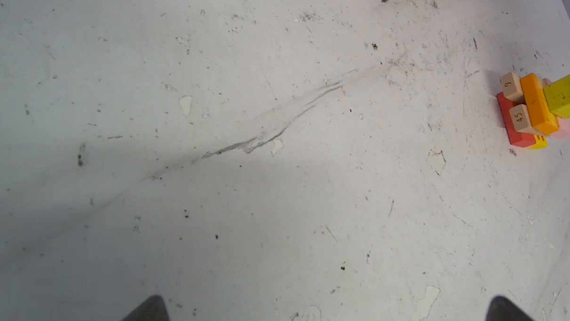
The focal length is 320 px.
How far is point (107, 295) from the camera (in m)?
0.131
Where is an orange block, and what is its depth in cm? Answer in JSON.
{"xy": [543, 120], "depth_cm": 32.7}
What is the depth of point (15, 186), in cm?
12.7
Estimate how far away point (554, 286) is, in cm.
31.2
